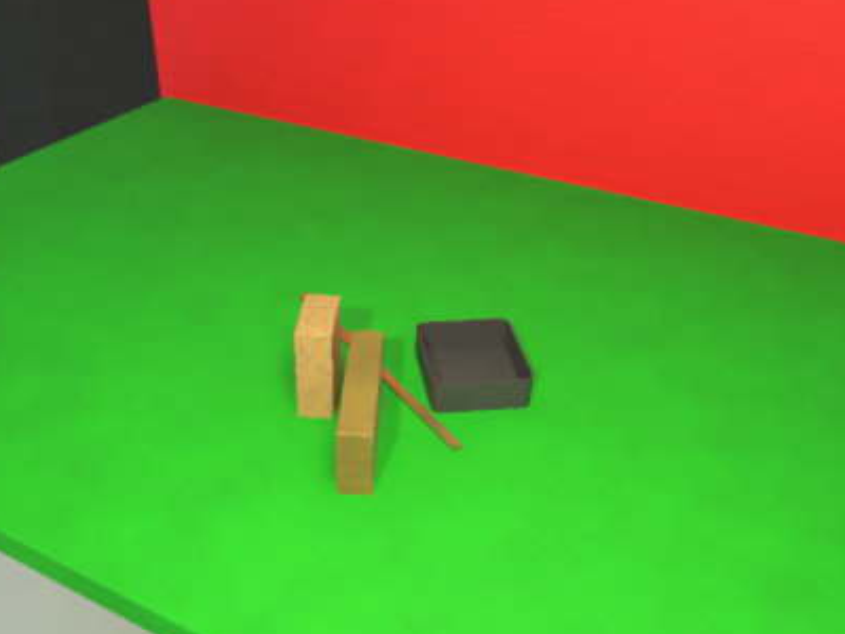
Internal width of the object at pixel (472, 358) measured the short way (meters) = 0.087
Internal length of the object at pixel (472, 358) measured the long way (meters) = 0.100
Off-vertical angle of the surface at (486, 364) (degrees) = 90
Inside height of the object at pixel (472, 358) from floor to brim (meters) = 0.029
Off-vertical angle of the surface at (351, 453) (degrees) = 0
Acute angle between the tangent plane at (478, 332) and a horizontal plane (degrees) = 89
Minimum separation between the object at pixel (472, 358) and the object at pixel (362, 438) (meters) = 0.038
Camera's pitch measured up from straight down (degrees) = 59
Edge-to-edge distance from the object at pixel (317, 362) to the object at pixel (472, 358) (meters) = 0.074
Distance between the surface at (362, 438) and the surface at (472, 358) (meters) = 0.224
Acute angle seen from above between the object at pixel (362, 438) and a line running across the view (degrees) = 89
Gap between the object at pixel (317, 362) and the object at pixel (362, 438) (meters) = 0.011
